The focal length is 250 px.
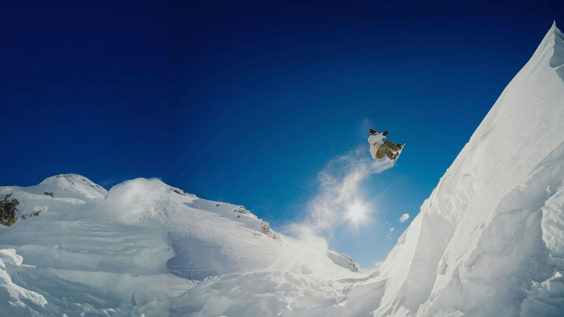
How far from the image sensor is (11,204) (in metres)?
11.8

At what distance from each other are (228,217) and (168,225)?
8792 mm

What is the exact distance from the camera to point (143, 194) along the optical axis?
1327 cm

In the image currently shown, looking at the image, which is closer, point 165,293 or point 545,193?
point 545,193

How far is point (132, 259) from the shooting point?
30.2 ft

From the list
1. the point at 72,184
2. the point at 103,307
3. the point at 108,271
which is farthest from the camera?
the point at 72,184

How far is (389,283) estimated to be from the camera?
709cm

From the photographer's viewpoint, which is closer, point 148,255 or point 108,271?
point 108,271

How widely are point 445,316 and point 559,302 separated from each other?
1.41 m

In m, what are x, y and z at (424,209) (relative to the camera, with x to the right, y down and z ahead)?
(4.76, 1.71, 8.30)

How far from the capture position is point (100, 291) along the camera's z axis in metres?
7.48

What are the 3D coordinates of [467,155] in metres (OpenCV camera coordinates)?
(5.35, -0.10, 7.18)

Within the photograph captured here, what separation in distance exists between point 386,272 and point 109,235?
1053 centimetres

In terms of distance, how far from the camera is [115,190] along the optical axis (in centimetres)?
1210

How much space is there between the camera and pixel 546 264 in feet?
10.5

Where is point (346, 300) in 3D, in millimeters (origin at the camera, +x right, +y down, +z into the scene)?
(1835, 4051, 7086)

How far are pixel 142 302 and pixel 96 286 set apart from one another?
5.02 feet

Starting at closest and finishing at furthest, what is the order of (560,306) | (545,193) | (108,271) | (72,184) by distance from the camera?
1. (560,306)
2. (545,193)
3. (108,271)
4. (72,184)

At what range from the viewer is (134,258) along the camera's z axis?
9273 mm

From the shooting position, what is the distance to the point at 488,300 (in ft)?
11.6

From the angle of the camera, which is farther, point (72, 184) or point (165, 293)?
point (72, 184)

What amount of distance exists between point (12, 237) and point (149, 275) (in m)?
4.31

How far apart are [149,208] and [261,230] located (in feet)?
35.4
